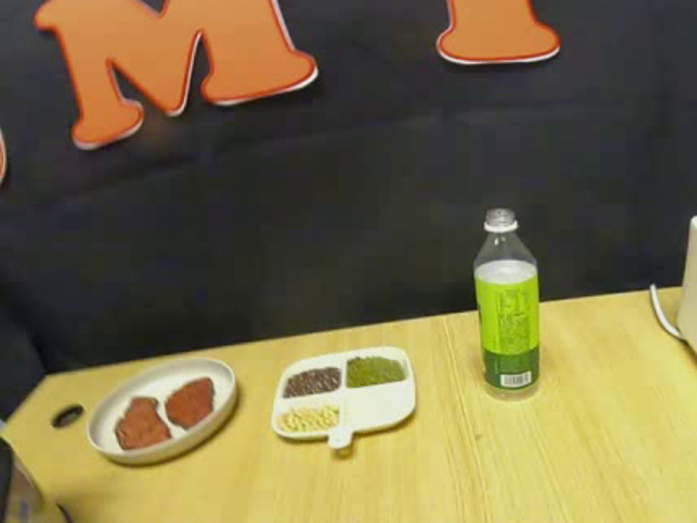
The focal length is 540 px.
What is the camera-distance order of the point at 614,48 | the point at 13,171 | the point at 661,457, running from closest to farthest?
the point at 661,457
the point at 614,48
the point at 13,171

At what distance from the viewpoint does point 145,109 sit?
675 millimetres

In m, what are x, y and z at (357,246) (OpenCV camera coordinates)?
(0.013, -0.025, 0.758)

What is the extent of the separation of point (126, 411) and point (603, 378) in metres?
0.58

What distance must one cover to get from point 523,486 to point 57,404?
2.326ft

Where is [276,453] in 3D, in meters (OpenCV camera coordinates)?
(-0.075, 0.220, 0.495)

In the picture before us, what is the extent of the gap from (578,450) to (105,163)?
2.414ft

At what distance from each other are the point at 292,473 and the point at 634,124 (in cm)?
69.9

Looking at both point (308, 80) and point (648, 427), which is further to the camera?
point (308, 80)

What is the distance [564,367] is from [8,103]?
89.6 centimetres

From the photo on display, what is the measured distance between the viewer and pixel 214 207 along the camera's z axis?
2.411ft

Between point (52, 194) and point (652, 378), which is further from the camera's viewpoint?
point (52, 194)

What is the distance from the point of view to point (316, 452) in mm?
485

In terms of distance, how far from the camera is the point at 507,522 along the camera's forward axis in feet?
1.13

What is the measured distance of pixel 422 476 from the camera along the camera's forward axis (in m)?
0.42

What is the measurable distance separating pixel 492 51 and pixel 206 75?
14.84 inches

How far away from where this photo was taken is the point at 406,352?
647 mm

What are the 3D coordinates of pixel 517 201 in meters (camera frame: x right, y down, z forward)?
(0.239, -0.107, 0.723)

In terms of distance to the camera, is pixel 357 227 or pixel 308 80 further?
pixel 357 227

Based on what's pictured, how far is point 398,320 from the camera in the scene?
2.624 feet

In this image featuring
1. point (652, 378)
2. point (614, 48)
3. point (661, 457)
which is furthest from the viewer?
point (614, 48)

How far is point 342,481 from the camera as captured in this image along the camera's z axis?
0.43 meters

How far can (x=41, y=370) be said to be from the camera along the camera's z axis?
35.32 inches
